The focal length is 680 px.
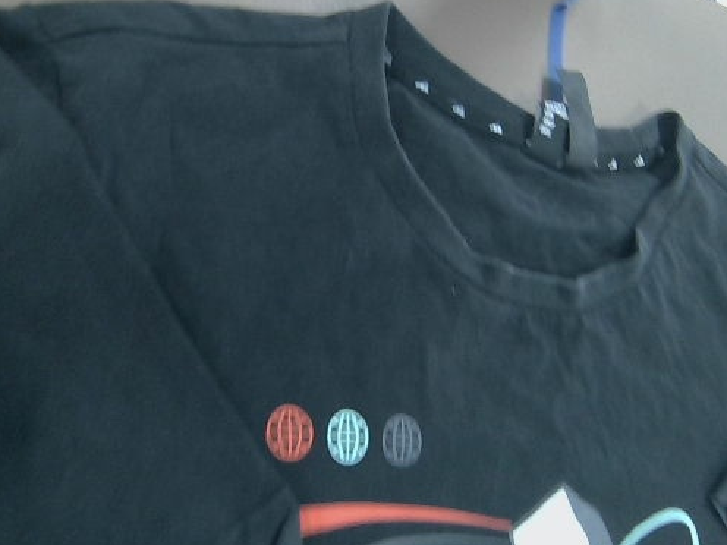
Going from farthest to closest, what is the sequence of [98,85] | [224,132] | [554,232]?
[554,232] → [224,132] → [98,85]

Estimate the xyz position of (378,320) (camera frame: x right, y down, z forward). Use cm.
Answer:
(0.6, 1.9, 26.8)

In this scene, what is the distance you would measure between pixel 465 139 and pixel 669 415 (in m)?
0.164

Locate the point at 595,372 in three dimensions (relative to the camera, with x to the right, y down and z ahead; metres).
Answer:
(0.106, 0.046, 0.314)

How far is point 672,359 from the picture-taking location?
0.341m

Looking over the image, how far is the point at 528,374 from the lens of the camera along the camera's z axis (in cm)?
29.6

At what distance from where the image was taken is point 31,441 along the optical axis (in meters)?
0.198

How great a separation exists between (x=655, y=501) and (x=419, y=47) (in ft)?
0.761

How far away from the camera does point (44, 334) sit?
0.207 metres

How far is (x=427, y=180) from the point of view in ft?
0.964

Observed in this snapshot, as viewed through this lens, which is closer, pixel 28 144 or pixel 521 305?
pixel 28 144

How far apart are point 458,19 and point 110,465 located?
249 millimetres

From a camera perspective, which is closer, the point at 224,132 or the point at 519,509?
the point at 224,132

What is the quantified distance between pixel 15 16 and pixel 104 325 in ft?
0.356

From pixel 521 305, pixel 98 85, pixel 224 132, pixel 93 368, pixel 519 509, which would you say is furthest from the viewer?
pixel 521 305

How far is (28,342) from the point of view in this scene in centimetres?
20.4

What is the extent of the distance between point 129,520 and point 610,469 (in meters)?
0.206

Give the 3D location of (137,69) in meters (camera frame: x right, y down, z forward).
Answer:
(-0.083, -0.074, 0.244)

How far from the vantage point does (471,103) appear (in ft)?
1.037

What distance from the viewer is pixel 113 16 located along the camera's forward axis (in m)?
0.242

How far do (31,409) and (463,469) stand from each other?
0.159 m

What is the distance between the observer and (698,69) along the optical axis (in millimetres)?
412

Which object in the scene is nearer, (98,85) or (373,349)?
(98,85)
